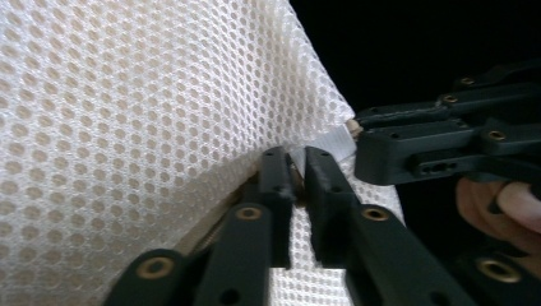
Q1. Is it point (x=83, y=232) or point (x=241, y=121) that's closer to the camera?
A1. Point (x=83, y=232).

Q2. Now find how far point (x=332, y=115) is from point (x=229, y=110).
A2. 1.9 in.

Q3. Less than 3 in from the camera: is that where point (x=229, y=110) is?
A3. No.

